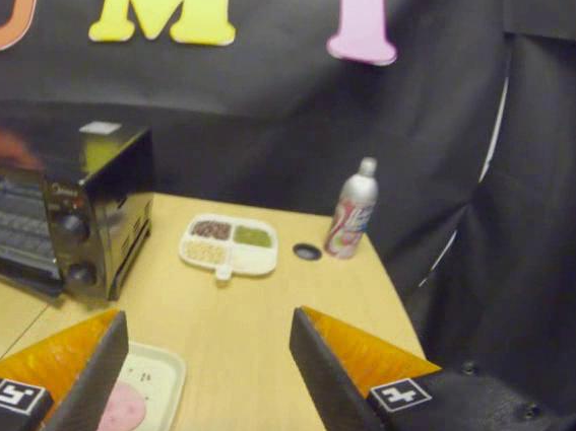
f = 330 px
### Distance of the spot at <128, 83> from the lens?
Its depth is about 24.8 inches.

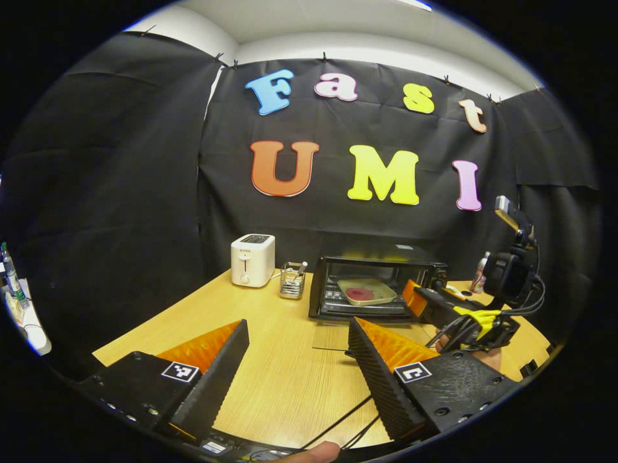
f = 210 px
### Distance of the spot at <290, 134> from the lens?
Its depth is about 32.6 inches.

